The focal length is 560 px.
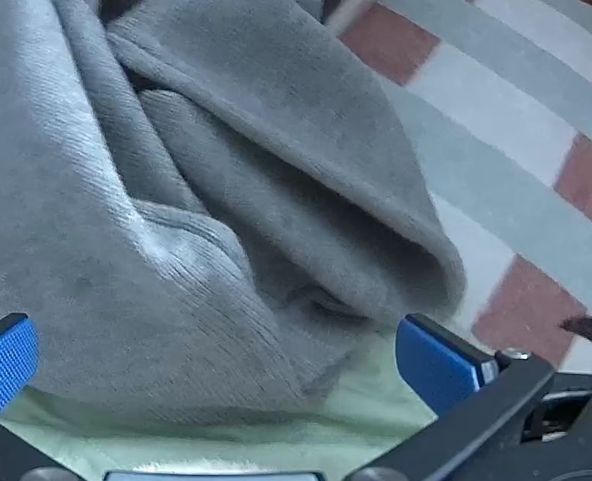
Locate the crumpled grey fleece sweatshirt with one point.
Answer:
[84, 176]

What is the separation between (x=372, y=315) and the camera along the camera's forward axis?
29.8 cm

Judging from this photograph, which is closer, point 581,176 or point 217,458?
point 217,458

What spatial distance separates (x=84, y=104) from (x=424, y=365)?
17.2 centimetres

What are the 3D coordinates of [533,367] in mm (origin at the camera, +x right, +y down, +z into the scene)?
(44, 24, 96)

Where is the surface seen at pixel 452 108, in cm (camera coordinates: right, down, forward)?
(12.2, -9.9, 41.4)

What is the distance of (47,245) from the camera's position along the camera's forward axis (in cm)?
23.2

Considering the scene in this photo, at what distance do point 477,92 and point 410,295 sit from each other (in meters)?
0.21

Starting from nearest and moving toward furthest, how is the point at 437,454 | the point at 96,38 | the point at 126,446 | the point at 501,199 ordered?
the point at 437,454, the point at 96,38, the point at 126,446, the point at 501,199

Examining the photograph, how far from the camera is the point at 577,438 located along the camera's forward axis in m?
0.07

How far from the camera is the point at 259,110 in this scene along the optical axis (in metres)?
0.27

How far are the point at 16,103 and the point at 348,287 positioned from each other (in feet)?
0.60

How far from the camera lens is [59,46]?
0.23m

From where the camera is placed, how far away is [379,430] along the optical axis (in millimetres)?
299

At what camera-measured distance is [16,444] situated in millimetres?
67

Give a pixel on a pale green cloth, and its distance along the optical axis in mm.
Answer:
[204, 424], 286 mm

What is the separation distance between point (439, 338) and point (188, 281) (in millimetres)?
126

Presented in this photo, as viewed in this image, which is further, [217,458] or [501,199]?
[501,199]

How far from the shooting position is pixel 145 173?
0.797 ft
